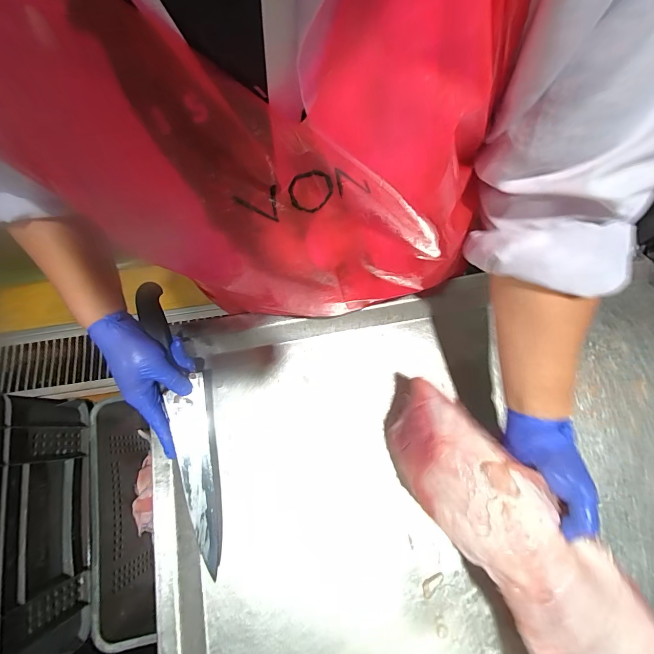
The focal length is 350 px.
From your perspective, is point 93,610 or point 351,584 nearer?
point 351,584

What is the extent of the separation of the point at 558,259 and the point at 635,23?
0.15 m

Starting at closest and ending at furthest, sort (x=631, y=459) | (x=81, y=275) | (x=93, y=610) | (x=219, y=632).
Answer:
(x=81, y=275), (x=219, y=632), (x=631, y=459), (x=93, y=610)

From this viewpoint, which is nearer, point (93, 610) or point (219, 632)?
point (219, 632)

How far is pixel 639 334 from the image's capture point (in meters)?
0.53

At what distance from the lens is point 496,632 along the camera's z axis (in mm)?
430

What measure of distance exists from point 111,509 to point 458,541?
0.82m

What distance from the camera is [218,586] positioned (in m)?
0.44

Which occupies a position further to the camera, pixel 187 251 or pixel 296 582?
pixel 296 582

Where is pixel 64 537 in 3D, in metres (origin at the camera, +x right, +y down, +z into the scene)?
(-0.533, 0.427, 0.709)

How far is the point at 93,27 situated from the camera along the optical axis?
0.494 feet

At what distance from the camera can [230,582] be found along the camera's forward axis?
43.9 cm

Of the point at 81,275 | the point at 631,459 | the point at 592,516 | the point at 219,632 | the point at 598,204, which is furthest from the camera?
the point at 631,459

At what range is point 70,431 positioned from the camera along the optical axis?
785mm

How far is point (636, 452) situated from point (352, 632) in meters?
0.45

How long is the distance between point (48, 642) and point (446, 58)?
1012mm

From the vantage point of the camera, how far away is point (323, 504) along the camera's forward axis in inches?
19.08

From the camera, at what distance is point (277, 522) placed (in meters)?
0.48

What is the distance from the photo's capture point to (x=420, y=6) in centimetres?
15.2

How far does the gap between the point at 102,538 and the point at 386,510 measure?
2.309ft

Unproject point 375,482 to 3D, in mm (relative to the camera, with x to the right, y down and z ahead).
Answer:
(67, 216, 485)

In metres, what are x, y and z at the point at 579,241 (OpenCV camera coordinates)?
(0.204, -0.069, 0.283)
